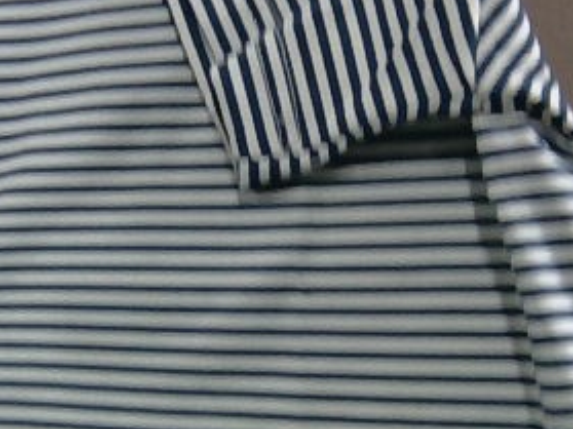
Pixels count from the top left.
What's the distance from my viewpoint to the surface at [563, 179]?

0.260m, roughly.

Which is closer to where the photo was taken from, the surface at [481, 134] or the surface at [136, 292]?

The nearer one is the surface at [481, 134].

Checking: how far is the surface at [222, 391] from my camera right now?

Close to 0.298m.

the camera and the surface at [565, 115] more than 0.4m apart?

Nope.

how far away is the surface at [54, 239] from the camera in this shot

Looks like 0.320m.

In this photo, does the surface at [397, 208] lie less than 0.2m from the point the shot was taken from?

Nope.

Can you estimate how far the surface at [397, 208] is from the surface at [563, 179]?

roughly 0.050m

